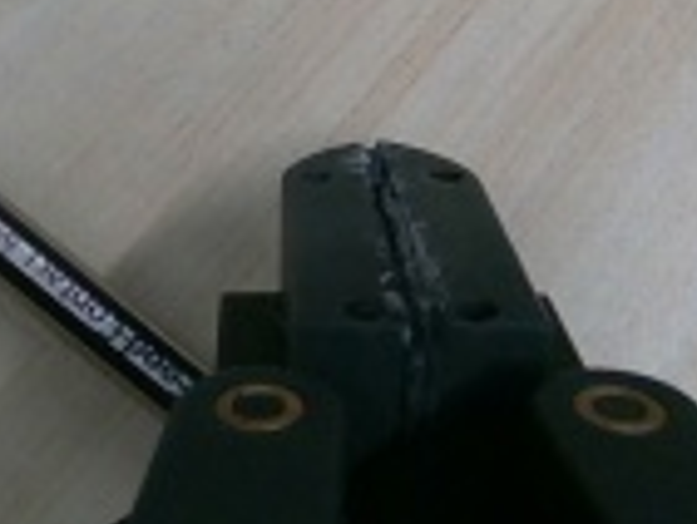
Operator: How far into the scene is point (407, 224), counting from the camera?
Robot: 0.089 m.
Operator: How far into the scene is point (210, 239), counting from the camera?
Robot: 0.117 m.
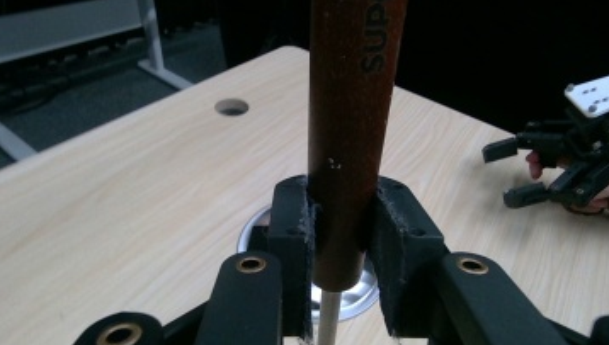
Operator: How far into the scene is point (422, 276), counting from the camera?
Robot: 0.075 m.
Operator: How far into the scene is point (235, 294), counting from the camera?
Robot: 0.061 m.
